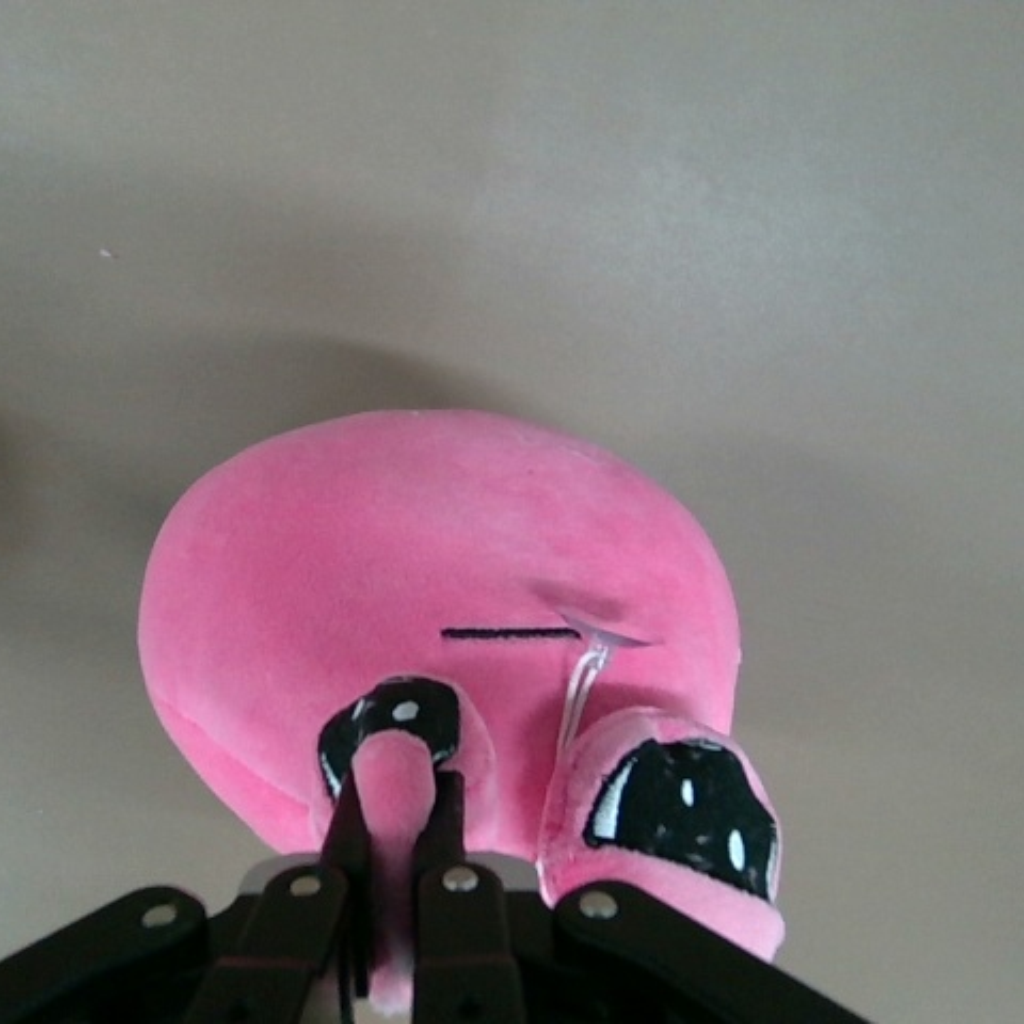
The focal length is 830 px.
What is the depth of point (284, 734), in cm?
20.4
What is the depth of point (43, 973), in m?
0.10
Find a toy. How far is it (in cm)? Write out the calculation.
Pixel: (478, 555)
Opposite edges: (146, 585), (732, 707)
Size in pixels = √((732 − 146)² + (707 − 585)²) = 599 px
Actual size ≈ 17.0 cm
Depth = focal length × actual size ÷ size in pixels = 830 × 17.0 ÷ 599 = 23.6 cm
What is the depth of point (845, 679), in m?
0.47
